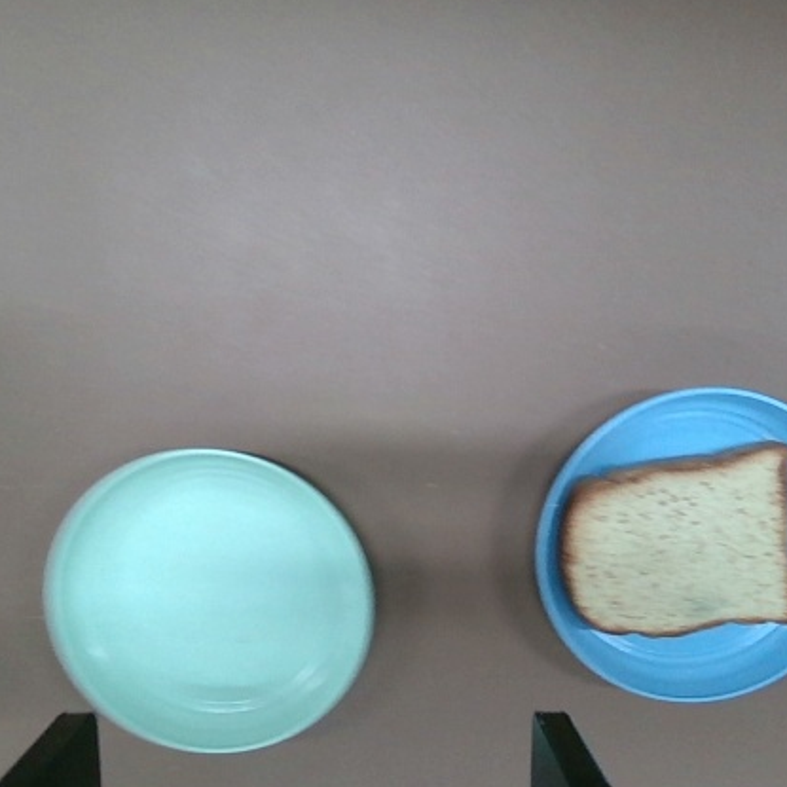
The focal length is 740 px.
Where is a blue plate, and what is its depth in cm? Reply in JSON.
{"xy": [700, 666], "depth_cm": 46.5}
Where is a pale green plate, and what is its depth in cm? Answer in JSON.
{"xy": [205, 596], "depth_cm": 47.2}
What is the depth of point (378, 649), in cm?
48.2
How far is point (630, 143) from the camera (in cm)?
42.6
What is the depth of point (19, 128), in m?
0.43
